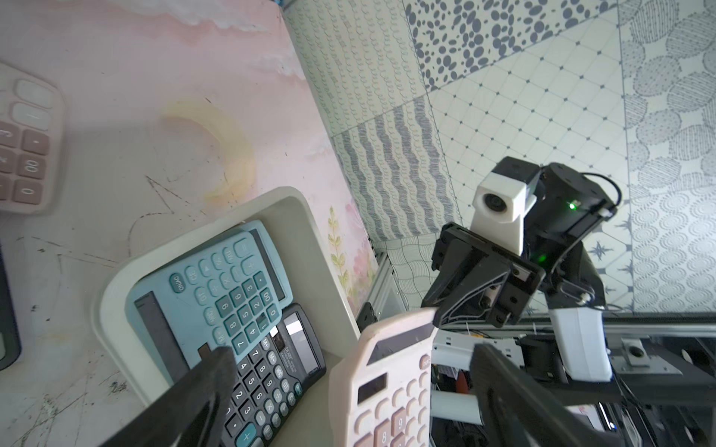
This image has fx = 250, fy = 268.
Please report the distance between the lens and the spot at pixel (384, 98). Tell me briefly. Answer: Somewhere near 65.9 cm.
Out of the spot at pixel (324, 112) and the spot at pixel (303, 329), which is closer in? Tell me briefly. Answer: The spot at pixel (303, 329) sits closer.
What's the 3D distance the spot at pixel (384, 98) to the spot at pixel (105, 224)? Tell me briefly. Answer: About 60.2 cm.
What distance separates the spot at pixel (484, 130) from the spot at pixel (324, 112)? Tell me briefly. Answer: It comes to 43.2 cm.
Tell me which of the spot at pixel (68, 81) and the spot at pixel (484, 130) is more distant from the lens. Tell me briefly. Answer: The farther one is the spot at pixel (484, 130).
